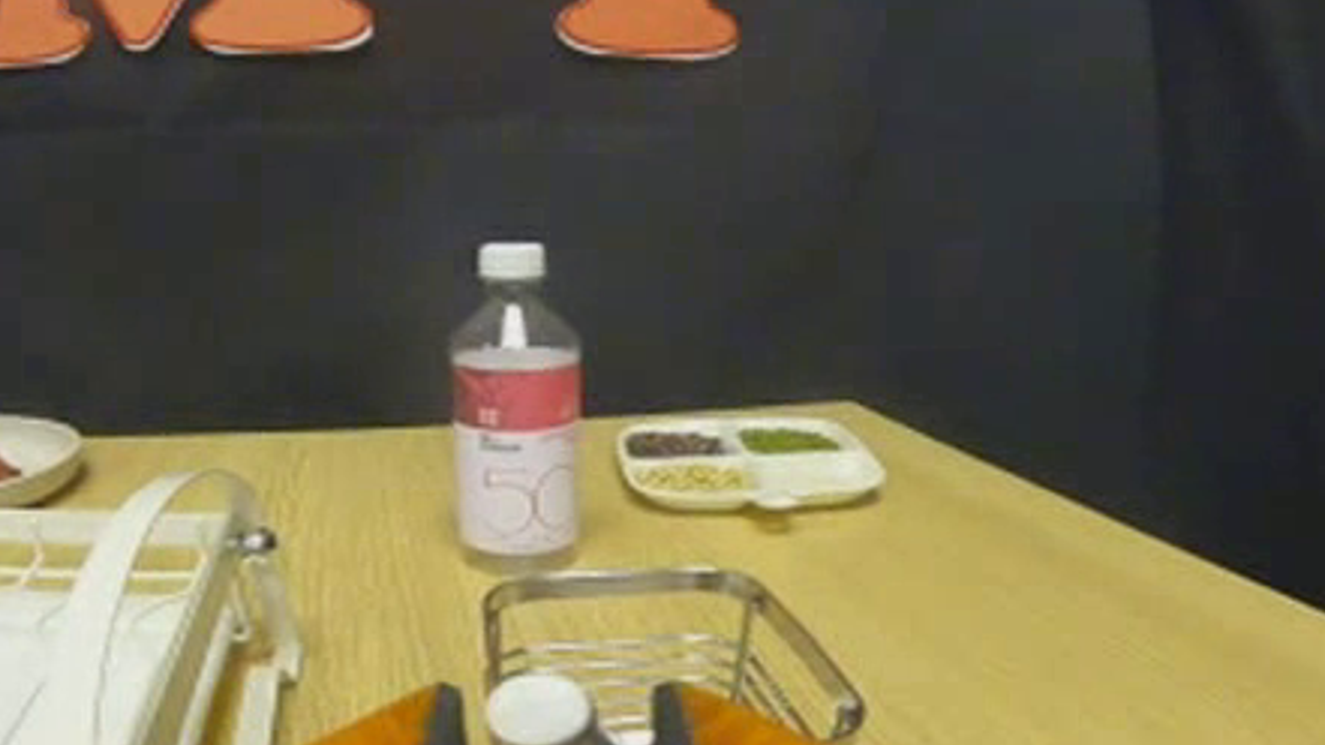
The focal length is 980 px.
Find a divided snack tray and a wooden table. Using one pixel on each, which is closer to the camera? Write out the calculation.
Divided snack tray: at (752, 461), depth ≈ 56.8 cm
Wooden table: at (1137, 713), depth ≈ 27.1 cm
Compare the depths: 27.1 < 56.8
Closer to the camera: wooden table
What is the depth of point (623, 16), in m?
0.71
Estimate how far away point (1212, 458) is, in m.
0.76
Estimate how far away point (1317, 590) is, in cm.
65.0
